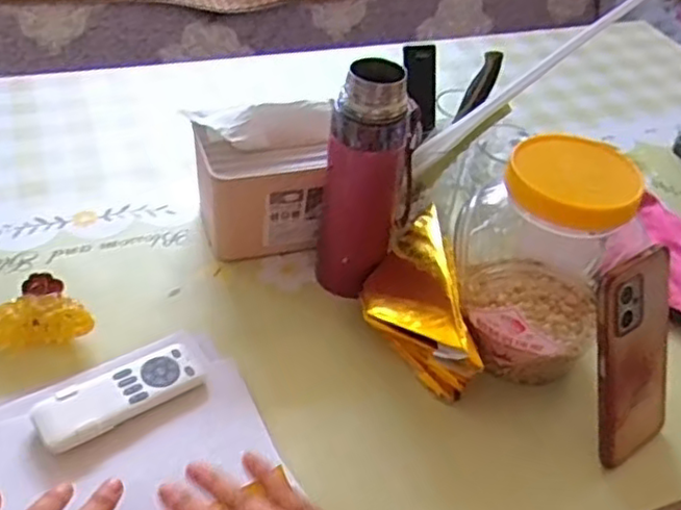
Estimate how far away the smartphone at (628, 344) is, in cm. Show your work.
Edge pixels: (634, 257), (629, 457)
True size parallel to the image plane ≈ 14.9 cm
Apparent size = √((634 - 629)² + (457 - 257)²) = 200 px
Focal length ≈ 700 px
Depth = focal length · true size / apparent size = 700 · 14.9 / 200 = 52.1 cm
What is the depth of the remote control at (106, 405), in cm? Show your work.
Edge pixels: (38, 436), (197, 357)
True size parallel to the image plane ≈ 13.6 cm
Apparent size = √((197 - 38)² + (436 - 357)²) = 178 px
Depth = focal length · true size / apparent size = 700 · 13.6 / 178 = 53.5 cm
